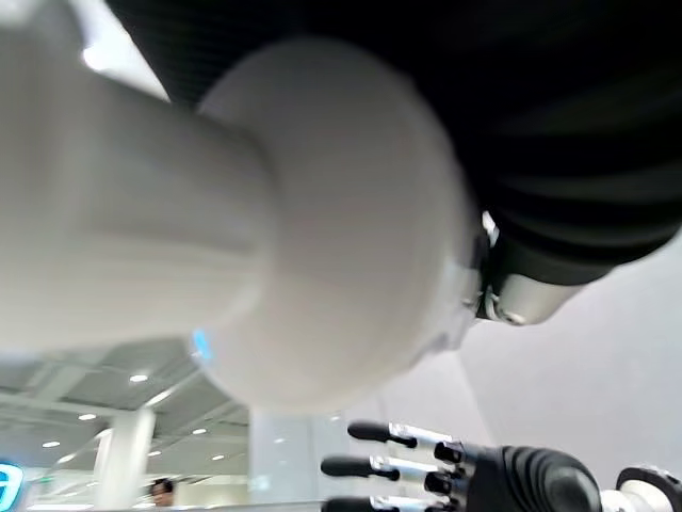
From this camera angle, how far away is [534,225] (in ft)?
0.236

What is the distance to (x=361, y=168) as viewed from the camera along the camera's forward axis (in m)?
0.058

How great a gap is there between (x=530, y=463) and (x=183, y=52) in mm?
269

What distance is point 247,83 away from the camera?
0.198 feet

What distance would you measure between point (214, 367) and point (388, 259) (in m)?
0.044

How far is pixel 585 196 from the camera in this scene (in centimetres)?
6.2

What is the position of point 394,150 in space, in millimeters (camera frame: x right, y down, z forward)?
(8, -22, 58)

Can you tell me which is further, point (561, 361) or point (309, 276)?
point (561, 361)

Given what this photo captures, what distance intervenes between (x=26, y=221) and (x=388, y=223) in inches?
1.91

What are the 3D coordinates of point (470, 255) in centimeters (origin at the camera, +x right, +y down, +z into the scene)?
(2.9, -0.5, 8.1)

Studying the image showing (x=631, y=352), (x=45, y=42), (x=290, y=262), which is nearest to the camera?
(x=45, y=42)

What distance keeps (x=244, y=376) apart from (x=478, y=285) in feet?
0.233

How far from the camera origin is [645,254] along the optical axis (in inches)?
2.87

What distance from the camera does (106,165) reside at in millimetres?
41

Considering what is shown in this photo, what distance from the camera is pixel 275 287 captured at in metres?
0.062

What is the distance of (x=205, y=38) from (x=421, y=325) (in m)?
0.068

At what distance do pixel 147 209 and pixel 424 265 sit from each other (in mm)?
45

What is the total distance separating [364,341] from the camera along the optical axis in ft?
0.204

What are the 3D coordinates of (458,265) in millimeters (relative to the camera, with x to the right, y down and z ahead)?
(25, -2, 76)

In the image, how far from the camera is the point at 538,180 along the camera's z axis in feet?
0.211

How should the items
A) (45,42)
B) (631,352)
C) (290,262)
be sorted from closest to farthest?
1. (45,42)
2. (290,262)
3. (631,352)

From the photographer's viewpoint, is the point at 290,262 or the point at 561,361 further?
the point at 561,361

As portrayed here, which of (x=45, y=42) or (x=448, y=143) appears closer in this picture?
(x=45, y=42)
